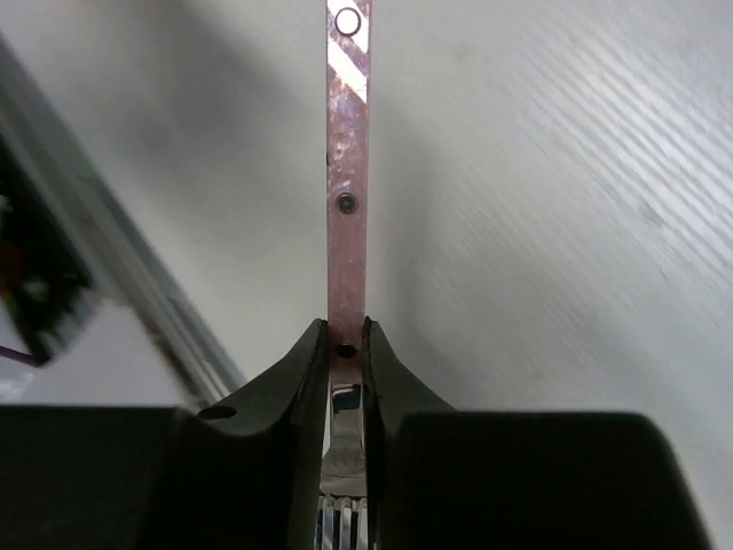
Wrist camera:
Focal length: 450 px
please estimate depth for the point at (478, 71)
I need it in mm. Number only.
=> 193
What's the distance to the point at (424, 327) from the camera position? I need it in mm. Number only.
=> 216
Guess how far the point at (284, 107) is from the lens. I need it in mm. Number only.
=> 236
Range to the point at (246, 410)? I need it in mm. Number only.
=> 76
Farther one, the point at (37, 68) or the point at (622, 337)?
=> point at (37, 68)
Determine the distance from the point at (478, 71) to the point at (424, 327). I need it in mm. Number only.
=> 117
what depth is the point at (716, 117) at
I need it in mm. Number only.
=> 161
